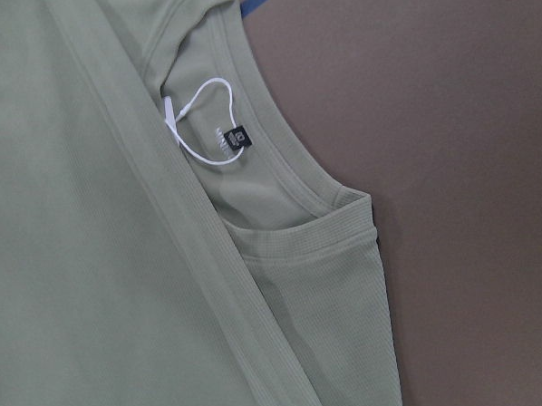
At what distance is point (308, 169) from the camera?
0.27m

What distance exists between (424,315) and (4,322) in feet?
1.06

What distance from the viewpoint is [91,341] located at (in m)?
0.32

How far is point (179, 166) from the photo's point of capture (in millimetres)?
293

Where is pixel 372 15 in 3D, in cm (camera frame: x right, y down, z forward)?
(6.3, -11.5, 25.7)

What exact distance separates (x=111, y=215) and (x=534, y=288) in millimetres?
276

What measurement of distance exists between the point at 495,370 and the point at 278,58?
0.23 meters

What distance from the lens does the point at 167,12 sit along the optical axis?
0.30m

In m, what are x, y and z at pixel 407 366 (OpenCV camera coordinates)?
(0.080, 0.096, 0.247)

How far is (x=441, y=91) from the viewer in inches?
9.57

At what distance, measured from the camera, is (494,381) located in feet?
0.76

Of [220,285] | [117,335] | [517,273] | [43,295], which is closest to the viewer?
[517,273]

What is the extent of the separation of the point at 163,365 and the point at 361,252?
0.530ft

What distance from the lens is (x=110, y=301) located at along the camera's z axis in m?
0.31

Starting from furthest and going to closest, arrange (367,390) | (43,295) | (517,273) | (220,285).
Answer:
1. (43,295)
2. (220,285)
3. (367,390)
4. (517,273)

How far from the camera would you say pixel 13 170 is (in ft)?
1.12

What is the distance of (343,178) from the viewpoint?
0.26 m

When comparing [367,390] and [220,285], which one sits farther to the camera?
[220,285]

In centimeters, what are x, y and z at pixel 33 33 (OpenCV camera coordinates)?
(-19.2, -13.8, 34.0)

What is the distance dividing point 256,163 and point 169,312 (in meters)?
0.12

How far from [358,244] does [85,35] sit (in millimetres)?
259

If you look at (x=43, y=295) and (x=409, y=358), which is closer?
(x=409, y=358)

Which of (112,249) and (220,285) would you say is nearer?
(220,285)
